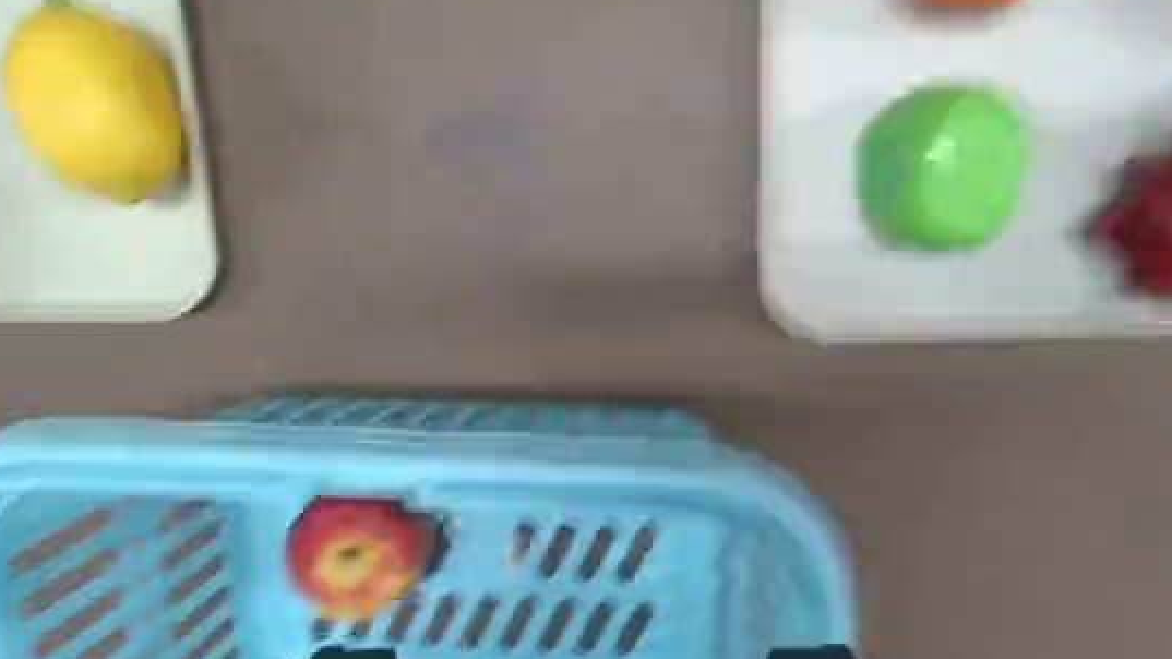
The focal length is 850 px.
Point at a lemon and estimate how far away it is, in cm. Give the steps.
Position in the image: (90, 84)
Edge pixels: (65, 180), (127, 24)
Span in the image = √((127 - 65)² + (180 - 24)²) = 168 px
Actual span ≈ 7.4 cm
Distance = focal length × actual span / span in the image = 850 × 7.4 / 168 = 37.4 cm
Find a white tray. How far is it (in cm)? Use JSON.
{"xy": [31, 247], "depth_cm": 42.4}
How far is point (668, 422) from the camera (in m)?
0.41
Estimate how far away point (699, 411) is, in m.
0.44
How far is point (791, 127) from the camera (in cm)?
40.0
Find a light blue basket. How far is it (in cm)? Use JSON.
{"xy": [614, 592], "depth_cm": 46.8}
